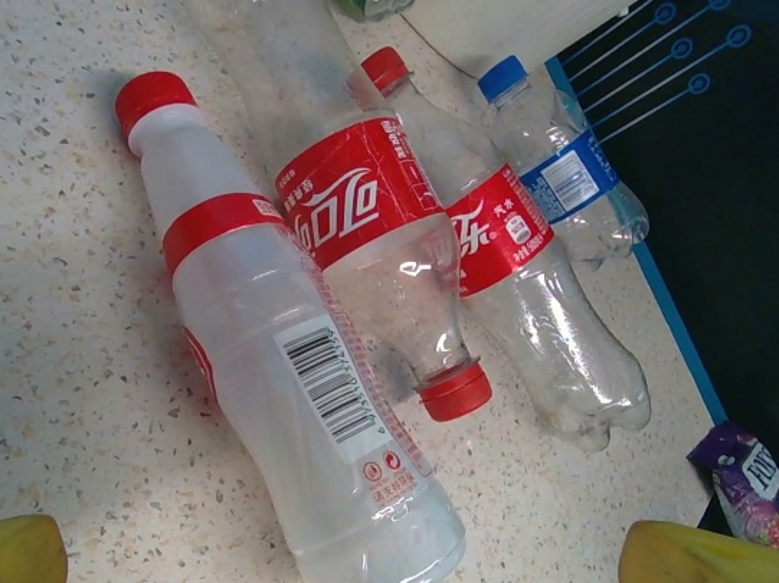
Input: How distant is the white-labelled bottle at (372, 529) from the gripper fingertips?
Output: 7.6 centimeters
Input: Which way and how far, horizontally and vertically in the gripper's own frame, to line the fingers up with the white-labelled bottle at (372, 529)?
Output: 0.9 centimeters to the right, 5.1 centimeters down
